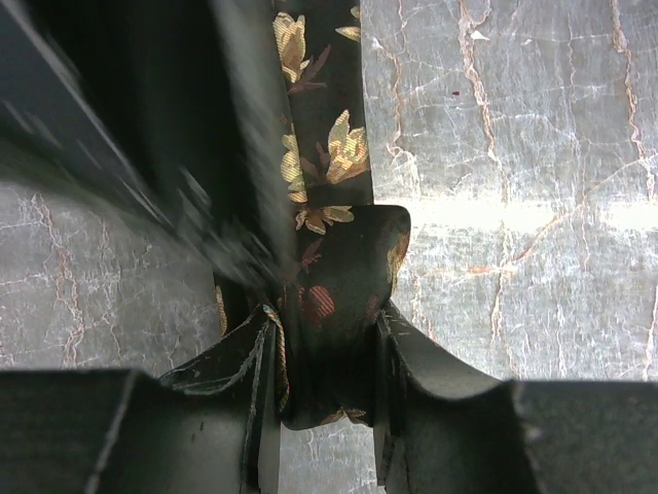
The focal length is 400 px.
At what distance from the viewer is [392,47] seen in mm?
176

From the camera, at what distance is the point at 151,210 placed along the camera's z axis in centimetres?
7.6

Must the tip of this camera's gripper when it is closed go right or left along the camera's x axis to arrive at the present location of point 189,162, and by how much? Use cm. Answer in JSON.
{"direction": "left", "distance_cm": 2.4}

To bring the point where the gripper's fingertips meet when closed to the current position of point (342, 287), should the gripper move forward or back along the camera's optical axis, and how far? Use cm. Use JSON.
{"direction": "back", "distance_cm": 3.1}

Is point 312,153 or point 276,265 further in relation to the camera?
point 312,153

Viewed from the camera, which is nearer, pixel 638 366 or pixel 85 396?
pixel 85 396

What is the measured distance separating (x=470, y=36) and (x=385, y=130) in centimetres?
5.8

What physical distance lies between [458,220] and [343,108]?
0.07m

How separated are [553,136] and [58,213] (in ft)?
0.70

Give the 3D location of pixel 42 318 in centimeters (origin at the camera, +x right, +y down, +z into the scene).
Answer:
(-11.8, 2.8, 16.2)

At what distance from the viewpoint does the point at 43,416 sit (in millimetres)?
33

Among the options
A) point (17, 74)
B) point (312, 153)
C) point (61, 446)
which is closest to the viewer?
point (61, 446)

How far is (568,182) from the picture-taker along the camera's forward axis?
0.18 metres

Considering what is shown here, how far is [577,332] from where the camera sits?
0.17m

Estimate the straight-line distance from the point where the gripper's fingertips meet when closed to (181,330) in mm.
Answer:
65

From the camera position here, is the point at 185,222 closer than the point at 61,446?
No

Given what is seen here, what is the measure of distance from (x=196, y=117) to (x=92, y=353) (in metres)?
0.14

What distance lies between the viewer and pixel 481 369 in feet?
0.56

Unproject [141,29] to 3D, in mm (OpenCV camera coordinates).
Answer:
(-26, -30, 54)

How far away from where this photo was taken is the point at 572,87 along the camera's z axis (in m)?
0.18

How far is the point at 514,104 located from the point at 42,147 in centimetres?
17.7

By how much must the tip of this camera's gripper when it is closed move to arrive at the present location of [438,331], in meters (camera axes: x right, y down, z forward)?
(0.045, 0.017, 0.021)

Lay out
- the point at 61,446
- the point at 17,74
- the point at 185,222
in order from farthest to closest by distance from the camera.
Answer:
the point at 185,222
the point at 17,74
the point at 61,446

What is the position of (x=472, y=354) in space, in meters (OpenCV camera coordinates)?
(0.058, 0.045, 0.171)

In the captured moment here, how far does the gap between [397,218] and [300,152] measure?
53 millimetres

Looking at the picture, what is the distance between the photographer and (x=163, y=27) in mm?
54

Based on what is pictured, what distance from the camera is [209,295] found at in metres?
0.17
